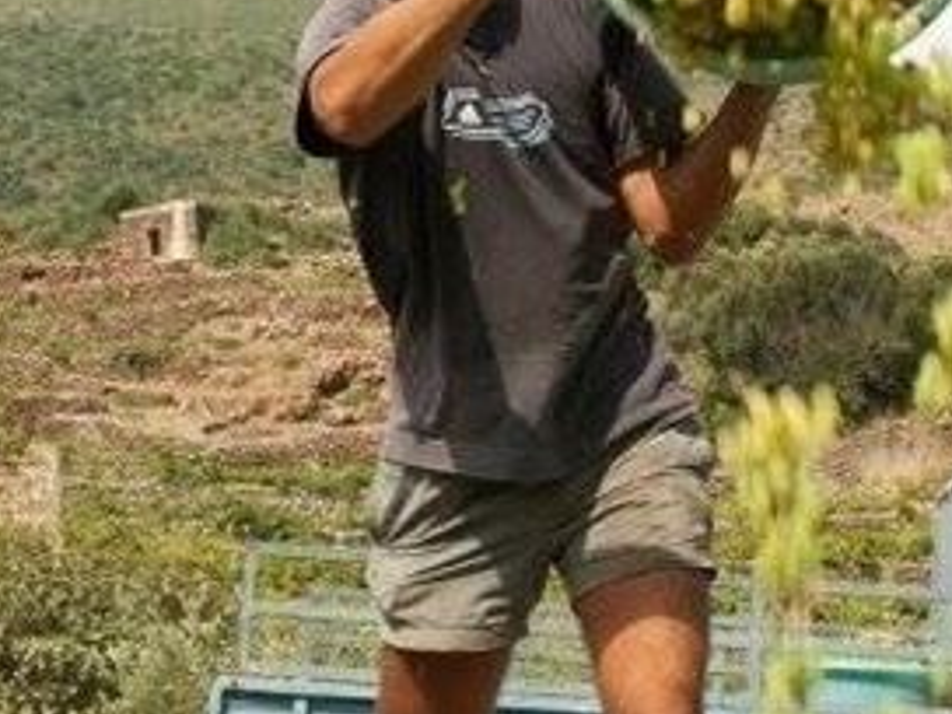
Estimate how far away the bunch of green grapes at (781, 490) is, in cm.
387.5
